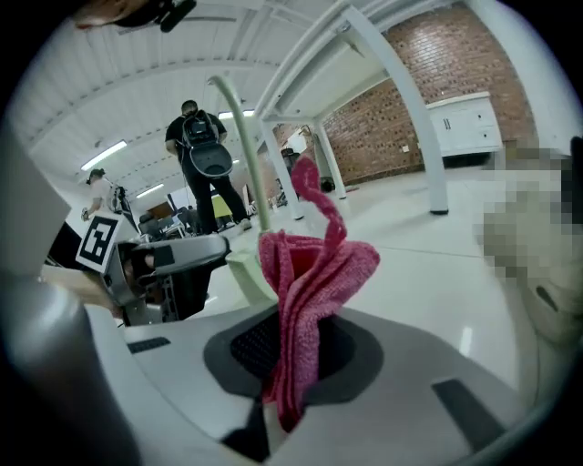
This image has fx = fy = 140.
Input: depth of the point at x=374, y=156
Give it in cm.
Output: Approximately 200.7 cm.
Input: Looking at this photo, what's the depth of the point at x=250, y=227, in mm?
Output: Roughly 1367 mm.
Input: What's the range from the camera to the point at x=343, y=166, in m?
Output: I'd say 2.566 m.
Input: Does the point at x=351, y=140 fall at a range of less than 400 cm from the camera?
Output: yep
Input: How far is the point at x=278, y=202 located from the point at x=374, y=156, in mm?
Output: Estimated: 2805 mm.
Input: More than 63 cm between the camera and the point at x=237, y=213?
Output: yep
